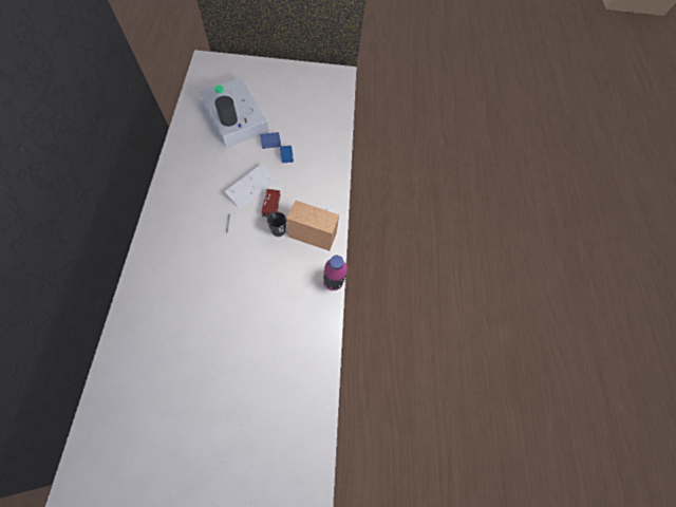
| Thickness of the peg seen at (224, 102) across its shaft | 5 centimeters |
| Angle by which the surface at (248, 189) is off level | 27° |
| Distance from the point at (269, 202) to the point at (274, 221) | 6 centimeters |
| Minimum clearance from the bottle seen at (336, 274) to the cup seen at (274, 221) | 15 centimeters |
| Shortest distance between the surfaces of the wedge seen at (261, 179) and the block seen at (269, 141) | 7 centimeters |
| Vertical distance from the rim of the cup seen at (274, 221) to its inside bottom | 6 centimeters |
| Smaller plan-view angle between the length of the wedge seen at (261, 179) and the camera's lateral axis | 47° |
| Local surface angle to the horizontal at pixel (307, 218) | 1° |
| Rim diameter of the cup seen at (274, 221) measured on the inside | 4 centimeters |
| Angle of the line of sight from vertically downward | 25° |
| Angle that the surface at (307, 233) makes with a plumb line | 0° |
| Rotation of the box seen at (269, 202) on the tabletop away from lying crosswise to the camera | 84° |
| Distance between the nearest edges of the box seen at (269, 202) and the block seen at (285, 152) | 11 centimeters |
